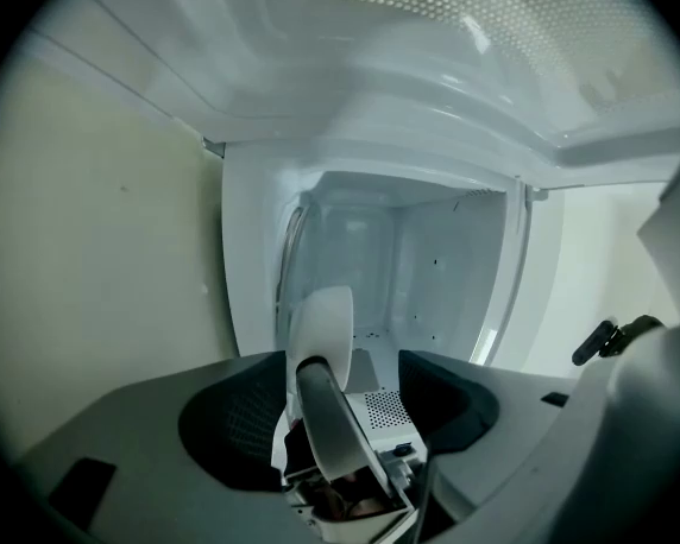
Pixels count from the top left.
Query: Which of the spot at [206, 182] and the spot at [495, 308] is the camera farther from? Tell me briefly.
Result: The more distant is the spot at [495, 308].
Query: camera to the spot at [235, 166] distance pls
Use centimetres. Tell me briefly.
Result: Roughly 8.7 centimeters.
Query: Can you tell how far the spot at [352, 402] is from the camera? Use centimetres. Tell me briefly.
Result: The camera is 22.2 centimeters from the spot at [352, 402].
